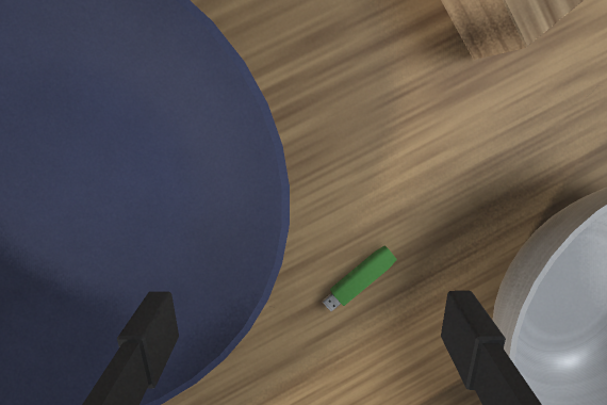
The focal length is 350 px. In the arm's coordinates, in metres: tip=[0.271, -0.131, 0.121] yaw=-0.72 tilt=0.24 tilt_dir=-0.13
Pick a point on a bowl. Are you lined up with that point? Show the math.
Bowl: pixel (100, 179)
Going straight down, the gripper lands at: (276, 226)
Offset right in the picture: about -0.073 m
Offset up in the picture: about 0.027 m
Picture right, in the arm's axes = (cos(yaw), sin(yaw)) = (cos(-0.72), sin(-0.72)) = (0.752, -0.659)
Picture up, in the arm's axes = (-sin(yaw), cos(yaw)) = (0.659, 0.752)
Move = offset right * picture right + offset up * picture up = -0.073 * (0.752, -0.659) + 0.027 * (0.659, 0.752) = (-0.037, 0.068) m
Goal = tip + move = (0.271, -0.131) + (-0.037, 0.068) = (0.234, -0.063) m
Length of the move = sqrt((-0.037)^2 + 0.068^2) = 0.077 m
Lined up (within 0.02 m)? 0.077 >= 0.02, so no
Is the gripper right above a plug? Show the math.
Plug: pixel (359, 278)
Going straight down, the gripper lands at: (276, 226)
Offset right in the picture: about 0.041 m
Offset up in the picture: about -0.028 m
Picture right, in the arm's axes = (cos(yaw), sin(yaw)) = (cos(-0.72), sin(-0.72)) = (0.752, -0.659)
Picture up, in the arm's axes = (-sin(yaw), cos(yaw)) = (0.659, 0.752)
Move = offset right * picture right + offset up * picture up = 0.041 * (0.752, -0.659) + (-0.028) * (0.659, 0.752) = (0.012, -0.048) m
Goal = tip + move = (0.271, -0.131) + (0.012, -0.048) = (0.283, -0.179) m
Length of the move = sqrt(0.012^2 + (-0.048)^2) = 0.049 m
Lined up (within 0.02 m)? 0.049 >= 0.02, so no
